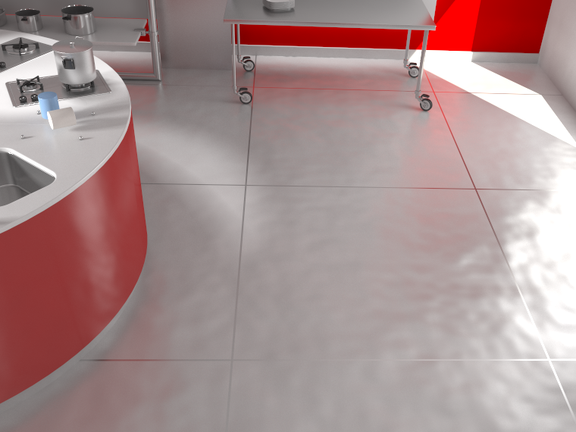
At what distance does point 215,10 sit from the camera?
18.2 ft

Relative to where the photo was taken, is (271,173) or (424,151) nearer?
(271,173)

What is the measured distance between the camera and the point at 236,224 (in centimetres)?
398

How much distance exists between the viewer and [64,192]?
2.63 m

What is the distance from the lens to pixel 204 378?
3012 millimetres

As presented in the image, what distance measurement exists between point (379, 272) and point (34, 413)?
5.97 ft

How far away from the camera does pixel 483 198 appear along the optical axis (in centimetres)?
427

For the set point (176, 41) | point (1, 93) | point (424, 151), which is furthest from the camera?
point (176, 41)

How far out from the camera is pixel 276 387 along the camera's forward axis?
117 inches

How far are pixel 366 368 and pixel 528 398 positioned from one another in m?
0.73

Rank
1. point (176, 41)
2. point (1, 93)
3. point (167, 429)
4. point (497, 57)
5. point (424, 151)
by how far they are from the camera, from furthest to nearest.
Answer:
point (497, 57) > point (176, 41) > point (424, 151) > point (1, 93) > point (167, 429)

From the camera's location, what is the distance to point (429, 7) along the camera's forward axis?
18.3 feet

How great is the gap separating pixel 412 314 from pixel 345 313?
0.34m

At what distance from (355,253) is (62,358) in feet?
5.39

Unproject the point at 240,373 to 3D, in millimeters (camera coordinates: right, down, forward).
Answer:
(-213, 711, 3040)

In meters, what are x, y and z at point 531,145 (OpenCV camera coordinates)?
(1.79, -0.52, 4.87)

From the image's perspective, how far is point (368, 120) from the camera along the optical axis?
202 inches

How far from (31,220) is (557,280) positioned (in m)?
2.67

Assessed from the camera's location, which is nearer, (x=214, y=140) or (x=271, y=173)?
(x=271, y=173)

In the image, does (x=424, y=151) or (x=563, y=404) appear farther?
(x=424, y=151)

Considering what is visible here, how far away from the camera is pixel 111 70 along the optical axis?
358 centimetres

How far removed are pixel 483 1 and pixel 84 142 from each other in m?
4.20

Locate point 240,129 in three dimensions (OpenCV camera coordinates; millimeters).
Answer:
(-344, -628, 4944)
